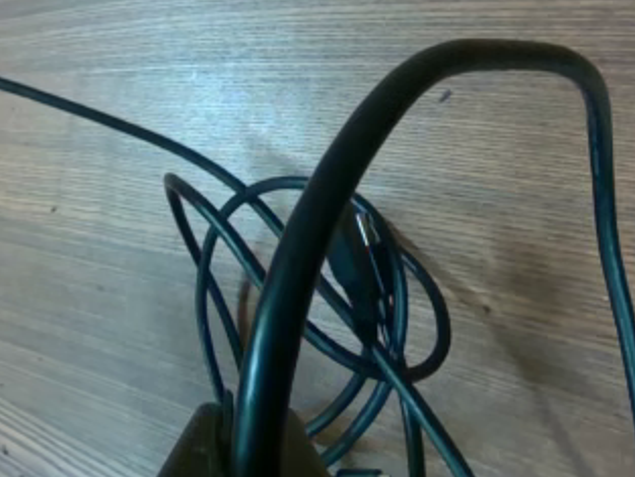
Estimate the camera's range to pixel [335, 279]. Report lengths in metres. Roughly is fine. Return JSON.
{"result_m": 0.32}
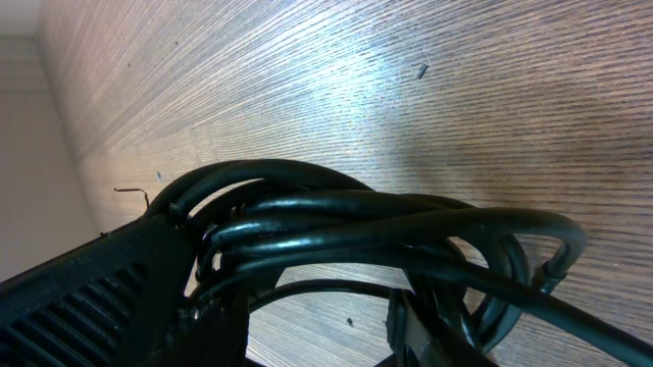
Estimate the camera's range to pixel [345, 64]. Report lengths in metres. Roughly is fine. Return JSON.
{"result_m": 0.18}
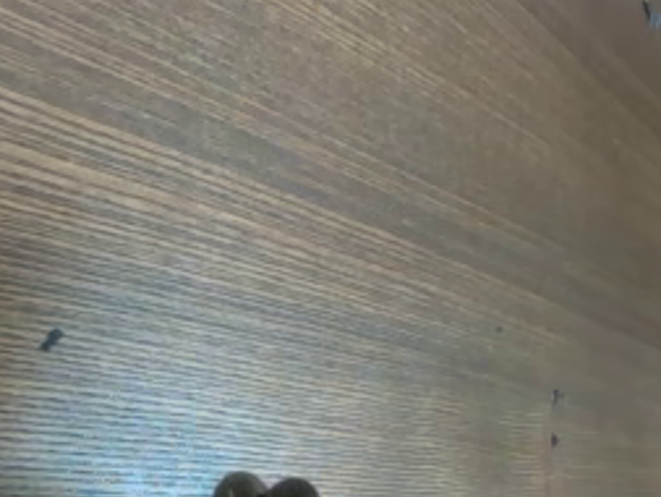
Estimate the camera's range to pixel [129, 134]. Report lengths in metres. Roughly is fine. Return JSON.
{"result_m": 0.22}
